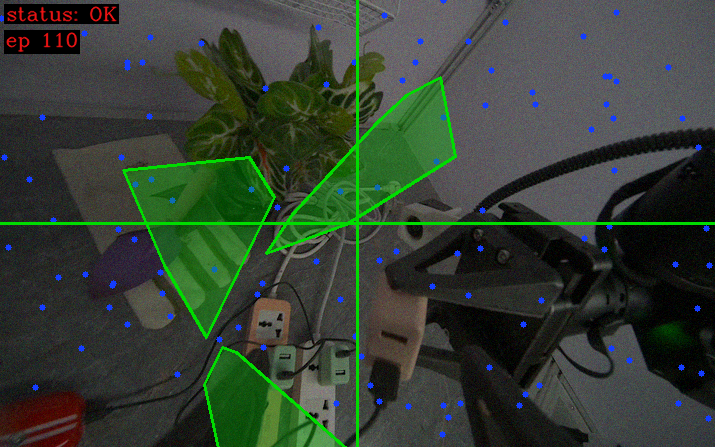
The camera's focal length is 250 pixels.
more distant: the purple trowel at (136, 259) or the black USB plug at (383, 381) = The purple trowel
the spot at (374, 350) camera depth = 11 centimeters
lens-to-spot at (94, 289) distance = 27 centimeters
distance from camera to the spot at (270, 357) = 28 centimeters
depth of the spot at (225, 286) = 35 centimeters
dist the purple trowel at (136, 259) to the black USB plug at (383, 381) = 35 centimeters
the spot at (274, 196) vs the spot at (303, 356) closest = The spot at (274, 196)
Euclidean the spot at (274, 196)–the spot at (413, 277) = 15 centimeters
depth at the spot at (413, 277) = 11 centimeters
